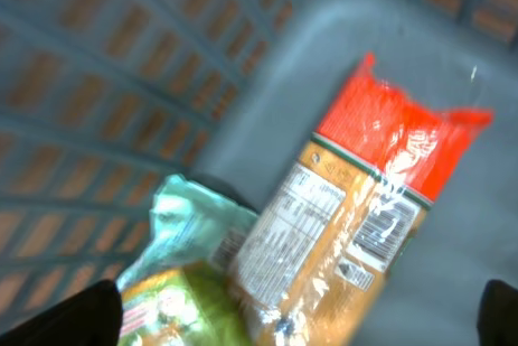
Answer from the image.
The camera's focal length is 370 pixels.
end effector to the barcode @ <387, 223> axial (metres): 0.104
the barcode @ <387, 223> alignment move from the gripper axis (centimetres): 5.4 to the right and 4.6 down
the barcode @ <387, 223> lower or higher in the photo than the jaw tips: higher
